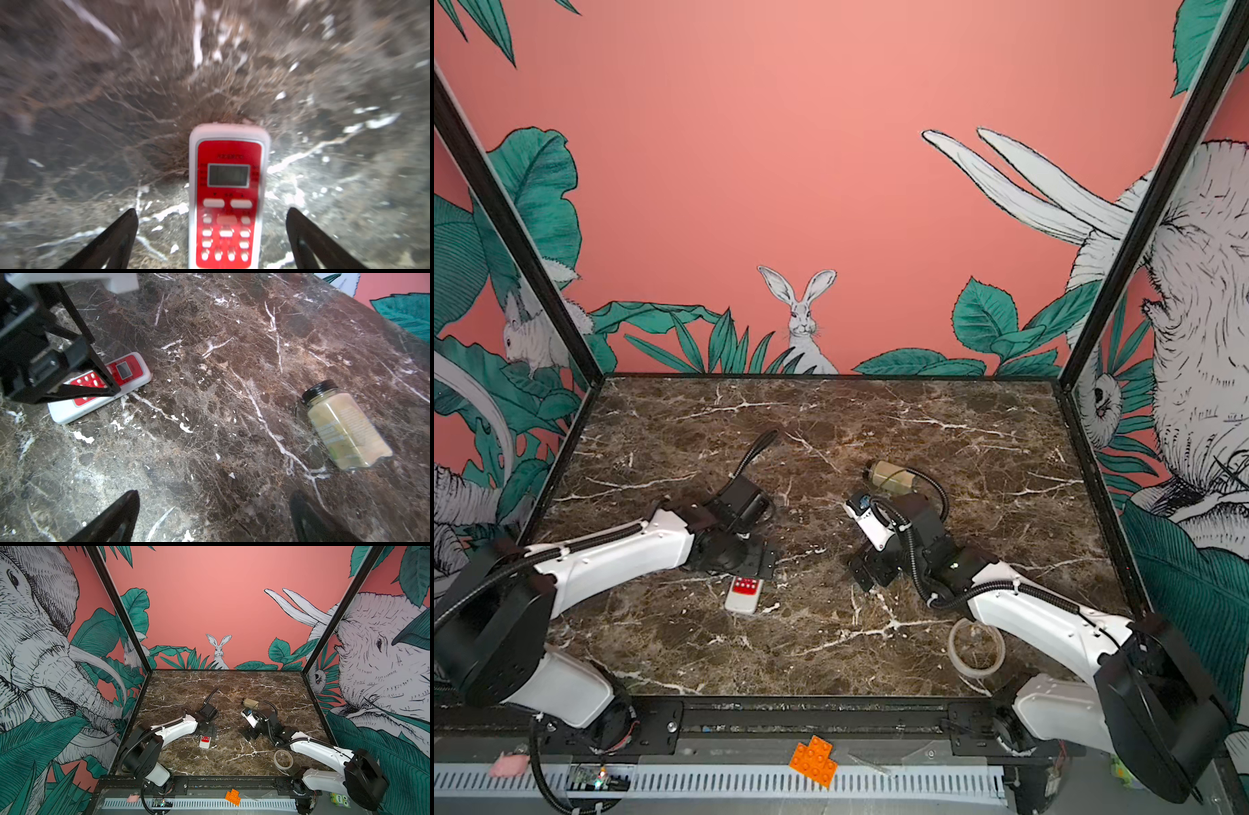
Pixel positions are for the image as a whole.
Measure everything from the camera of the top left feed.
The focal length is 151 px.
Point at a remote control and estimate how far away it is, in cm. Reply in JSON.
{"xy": [227, 198], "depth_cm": 10.6}
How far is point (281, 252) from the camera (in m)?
0.132
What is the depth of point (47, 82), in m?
0.106
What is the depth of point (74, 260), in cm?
6.0
